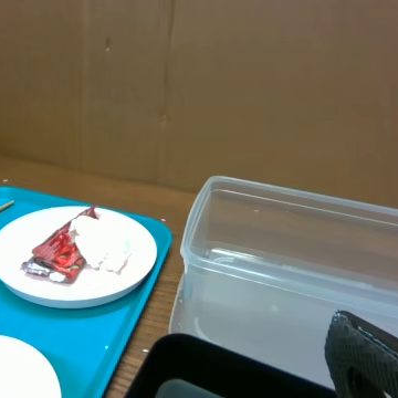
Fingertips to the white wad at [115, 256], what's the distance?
32.7 centimeters.

